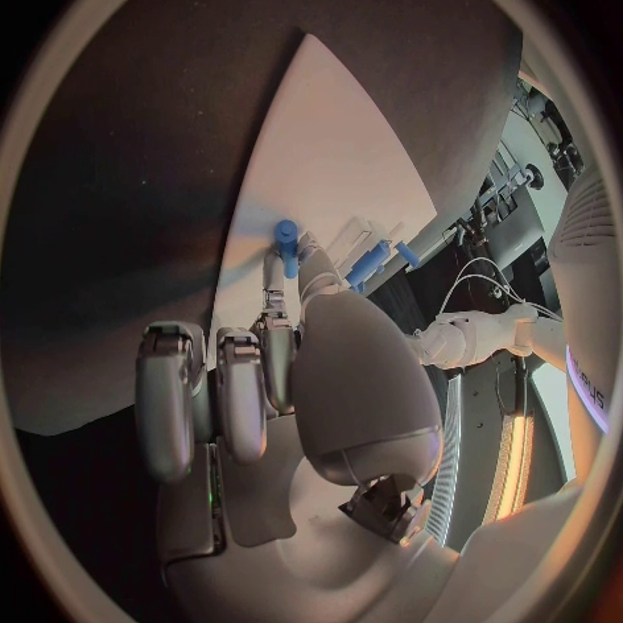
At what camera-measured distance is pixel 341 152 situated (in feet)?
0.270

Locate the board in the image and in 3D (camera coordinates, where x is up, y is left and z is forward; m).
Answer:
[326, 152], at (0.066, -0.008, 0.078)

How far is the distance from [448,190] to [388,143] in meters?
0.238

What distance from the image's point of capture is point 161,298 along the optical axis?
0.097 m

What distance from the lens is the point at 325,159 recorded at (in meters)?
0.081

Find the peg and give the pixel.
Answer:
(285, 234)

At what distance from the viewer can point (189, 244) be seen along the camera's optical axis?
0.267 feet

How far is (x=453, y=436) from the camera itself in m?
1.674

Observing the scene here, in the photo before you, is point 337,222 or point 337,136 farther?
point 337,222

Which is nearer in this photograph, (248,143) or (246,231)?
(248,143)

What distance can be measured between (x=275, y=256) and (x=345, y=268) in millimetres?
104

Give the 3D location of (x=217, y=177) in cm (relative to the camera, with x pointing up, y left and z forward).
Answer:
(4.7, 4.1, 6.3)

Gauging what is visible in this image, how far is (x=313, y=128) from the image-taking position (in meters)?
0.063

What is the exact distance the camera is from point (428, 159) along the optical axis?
124 millimetres

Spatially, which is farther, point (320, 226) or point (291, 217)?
point (320, 226)

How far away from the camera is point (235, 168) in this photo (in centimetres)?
6.5

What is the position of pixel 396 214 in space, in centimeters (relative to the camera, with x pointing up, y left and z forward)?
(9.4, -10.4, 19.0)

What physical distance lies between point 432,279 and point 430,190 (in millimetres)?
2822

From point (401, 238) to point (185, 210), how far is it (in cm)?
30.0
